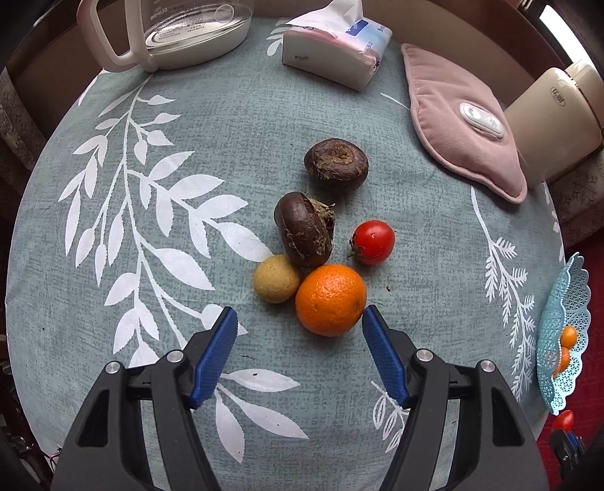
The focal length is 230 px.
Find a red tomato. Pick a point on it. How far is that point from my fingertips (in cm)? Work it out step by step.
Where the fingertips would meet: at (299, 310), depth ≈ 13.1 cm
Red tomato: at (372, 243), depth ≈ 13.0 cm
Ahead = object depth - fingertip depth = 13.0 - 13.1 = -0.1 cm
Right of the fingertips ≈ 4.2 cm
Down from the fingertips ≈ -3.9 cm
Straight-line distance = sqrt(ahead^2 + right^2 + down^2) = sqrt((-0.1)^2 + 4.2^2 + (-3.9)^2) = 5.7 cm
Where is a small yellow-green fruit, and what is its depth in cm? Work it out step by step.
Position in the image: (278, 278)
Edges: (259, 296), (292, 263)
Apparent size = sqrt((292 - 259)^2 + (296 - 263)^2) = 47 px
Actual size ≈ 2.5 cm
Depth = focal length * actual size / apparent size = 230 * 2.5 / 47 = 12.2 cm
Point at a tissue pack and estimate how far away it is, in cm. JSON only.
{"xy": [347, 58], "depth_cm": 15.7}
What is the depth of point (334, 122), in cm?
16.9
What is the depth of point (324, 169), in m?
0.138
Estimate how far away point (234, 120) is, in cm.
15.8
